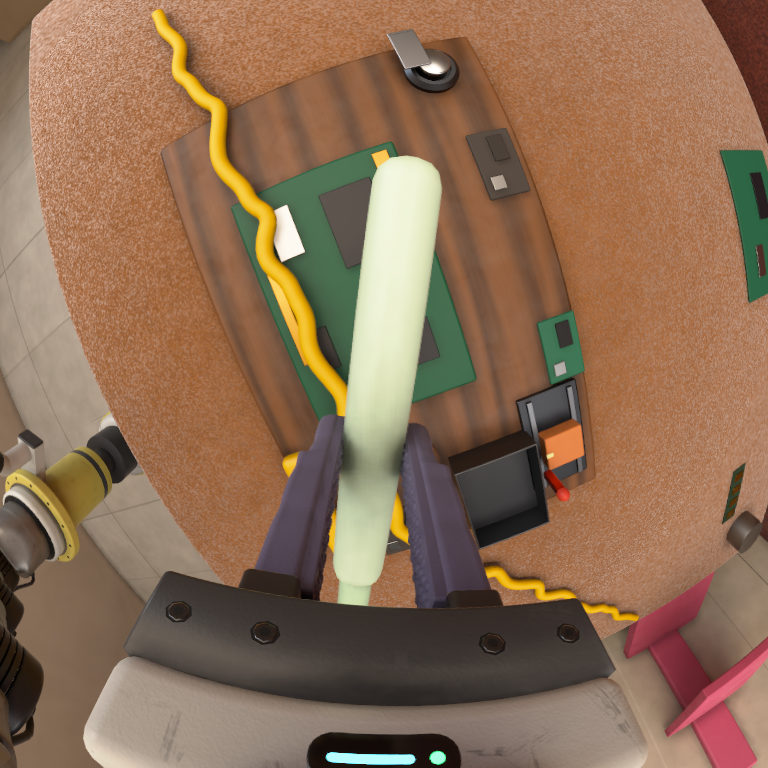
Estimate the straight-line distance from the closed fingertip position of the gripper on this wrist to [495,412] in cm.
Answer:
31.9

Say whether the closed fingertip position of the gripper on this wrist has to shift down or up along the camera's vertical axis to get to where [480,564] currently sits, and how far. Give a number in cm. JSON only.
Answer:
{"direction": "down", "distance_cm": 2.1}

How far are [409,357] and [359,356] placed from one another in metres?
0.018

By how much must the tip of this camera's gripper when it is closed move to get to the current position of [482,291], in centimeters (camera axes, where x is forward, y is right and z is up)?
(23.7, 12.0, 13.1)

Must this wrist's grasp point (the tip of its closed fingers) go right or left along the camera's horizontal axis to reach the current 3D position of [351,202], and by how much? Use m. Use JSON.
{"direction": "left", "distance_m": 0.030}

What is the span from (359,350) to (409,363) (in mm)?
19

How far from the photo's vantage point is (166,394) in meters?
0.445

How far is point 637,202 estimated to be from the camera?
0.376m

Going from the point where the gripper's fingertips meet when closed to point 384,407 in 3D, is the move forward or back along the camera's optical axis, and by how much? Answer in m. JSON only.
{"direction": "back", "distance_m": 0.032}

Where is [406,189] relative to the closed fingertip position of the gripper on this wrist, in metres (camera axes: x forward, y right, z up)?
(-0.055, 0.013, 0.090)

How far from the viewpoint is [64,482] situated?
0.424m

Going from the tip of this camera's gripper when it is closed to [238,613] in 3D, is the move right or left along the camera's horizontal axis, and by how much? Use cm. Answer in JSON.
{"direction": "left", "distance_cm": 1.9}

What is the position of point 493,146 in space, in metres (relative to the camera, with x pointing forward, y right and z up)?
(0.343, 0.126, 0.272)

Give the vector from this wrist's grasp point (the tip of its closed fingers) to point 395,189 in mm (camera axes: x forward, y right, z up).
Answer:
(-54, 9, 90)

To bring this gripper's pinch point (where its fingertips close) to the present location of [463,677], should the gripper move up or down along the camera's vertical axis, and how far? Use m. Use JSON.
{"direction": "down", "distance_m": 0.020}

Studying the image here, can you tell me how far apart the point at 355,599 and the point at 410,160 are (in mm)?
208

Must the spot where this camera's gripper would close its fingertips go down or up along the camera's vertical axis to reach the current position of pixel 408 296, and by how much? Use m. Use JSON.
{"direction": "up", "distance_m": 0.054}

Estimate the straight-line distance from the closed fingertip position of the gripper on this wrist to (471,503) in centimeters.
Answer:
37.6

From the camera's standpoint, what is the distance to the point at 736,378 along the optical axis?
0.460m

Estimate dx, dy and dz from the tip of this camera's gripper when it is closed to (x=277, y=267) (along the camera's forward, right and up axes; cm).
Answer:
(19.5, -10.8, 14.7)
